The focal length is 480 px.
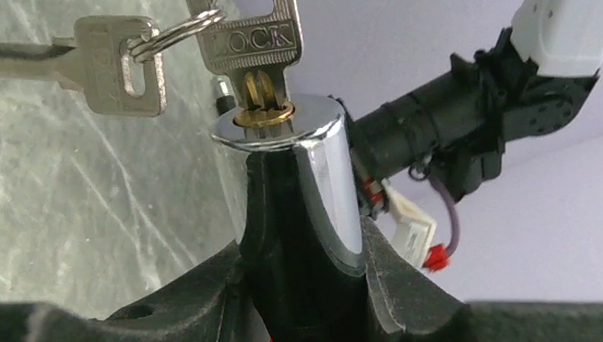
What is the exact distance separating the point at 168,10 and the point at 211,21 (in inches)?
14.39

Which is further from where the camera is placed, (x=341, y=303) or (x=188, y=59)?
(x=188, y=59)

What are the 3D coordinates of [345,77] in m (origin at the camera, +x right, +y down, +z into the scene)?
(0.063, -0.133, 0.668)

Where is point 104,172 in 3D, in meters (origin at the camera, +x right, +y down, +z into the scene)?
(-0.111, 0.001, 0.275)

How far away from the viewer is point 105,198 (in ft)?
0.88

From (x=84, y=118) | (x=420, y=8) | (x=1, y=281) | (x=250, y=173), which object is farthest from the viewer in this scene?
(x=420, y=8)

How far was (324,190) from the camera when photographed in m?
0.09

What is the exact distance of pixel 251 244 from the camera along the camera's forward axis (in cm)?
9.0

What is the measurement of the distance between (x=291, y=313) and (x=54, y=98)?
0.22 metres

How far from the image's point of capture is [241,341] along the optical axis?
0.09m

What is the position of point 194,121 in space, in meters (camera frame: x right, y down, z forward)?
(-0.085, -0.040, 0.388)

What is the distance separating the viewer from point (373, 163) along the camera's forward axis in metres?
0.37

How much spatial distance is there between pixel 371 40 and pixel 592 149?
0.41 m

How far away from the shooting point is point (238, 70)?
0.08m

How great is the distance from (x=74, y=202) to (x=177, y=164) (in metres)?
0.10

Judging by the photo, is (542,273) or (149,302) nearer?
(149,302)

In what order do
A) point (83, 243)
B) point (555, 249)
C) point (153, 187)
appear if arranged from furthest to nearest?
point (555, 249) → point (153, 187) → point (83, 243)

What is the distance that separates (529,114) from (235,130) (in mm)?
343

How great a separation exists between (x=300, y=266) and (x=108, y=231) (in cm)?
20.0

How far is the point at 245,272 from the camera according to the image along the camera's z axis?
0.10 m

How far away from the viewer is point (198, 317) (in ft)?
0.24

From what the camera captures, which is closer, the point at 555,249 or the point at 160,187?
the point at 160,187

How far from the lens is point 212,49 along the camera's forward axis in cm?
8.3
